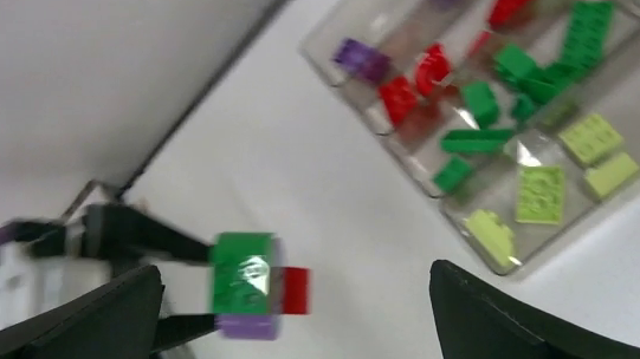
farther from viewpoint the purple lego near column 357, row 58 vs the green lego near column 541, row 182:
The purple lego.
the green lego near column 541, row 182 measured length:
47 mm.
